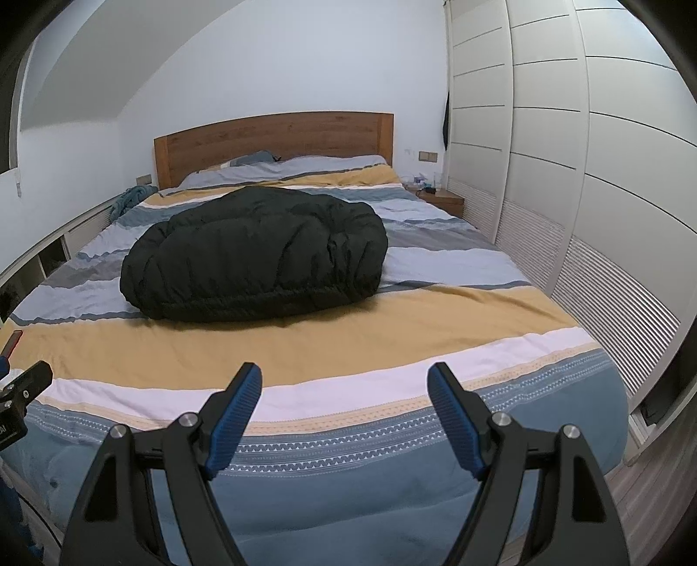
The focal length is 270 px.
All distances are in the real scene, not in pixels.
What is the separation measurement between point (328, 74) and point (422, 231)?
1555 mm

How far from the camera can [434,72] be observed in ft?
4.763

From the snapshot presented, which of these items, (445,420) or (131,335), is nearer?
(445,420)

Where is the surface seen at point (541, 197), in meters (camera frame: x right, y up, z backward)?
(0.995, 0.478, -1.011)

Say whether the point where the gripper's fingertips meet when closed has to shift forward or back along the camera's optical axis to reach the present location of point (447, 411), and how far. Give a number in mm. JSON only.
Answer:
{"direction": "back", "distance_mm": 42}

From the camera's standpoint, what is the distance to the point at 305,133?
164.2cm

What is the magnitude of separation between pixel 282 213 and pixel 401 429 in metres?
0.393

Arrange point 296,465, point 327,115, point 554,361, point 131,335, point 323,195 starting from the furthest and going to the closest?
point 327,115 > point 323,195 > point 131,335 > point 554,361 > point 296,465

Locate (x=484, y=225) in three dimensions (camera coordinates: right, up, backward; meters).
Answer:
(0.914, 0.438, -1.528)

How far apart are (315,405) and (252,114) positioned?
197.7 cm

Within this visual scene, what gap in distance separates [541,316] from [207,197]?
1575 millimetres

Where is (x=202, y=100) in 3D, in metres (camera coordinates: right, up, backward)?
(-1.044, 1.427, -1.392)

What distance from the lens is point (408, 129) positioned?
1709 mm

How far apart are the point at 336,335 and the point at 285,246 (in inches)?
6.27

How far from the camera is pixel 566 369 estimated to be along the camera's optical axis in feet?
1.017

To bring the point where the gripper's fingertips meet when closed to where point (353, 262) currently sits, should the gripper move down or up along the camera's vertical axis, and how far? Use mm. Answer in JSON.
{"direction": "up", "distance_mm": 83}

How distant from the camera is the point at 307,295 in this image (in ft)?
1.346

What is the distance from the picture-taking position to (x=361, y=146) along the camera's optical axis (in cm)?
172.1

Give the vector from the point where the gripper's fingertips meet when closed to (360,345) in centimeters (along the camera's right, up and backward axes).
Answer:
(2.3, -3.9, -25.6)

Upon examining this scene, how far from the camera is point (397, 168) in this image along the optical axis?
6.147ft

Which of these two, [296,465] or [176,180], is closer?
[296,465]

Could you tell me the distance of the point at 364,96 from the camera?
5.076 ft

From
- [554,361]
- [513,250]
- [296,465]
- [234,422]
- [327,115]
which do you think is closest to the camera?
[234,422]

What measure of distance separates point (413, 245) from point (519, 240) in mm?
969

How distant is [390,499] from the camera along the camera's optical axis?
19.7 cm

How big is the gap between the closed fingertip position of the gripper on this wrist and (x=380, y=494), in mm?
177

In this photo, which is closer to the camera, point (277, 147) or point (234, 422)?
point (234, 422)
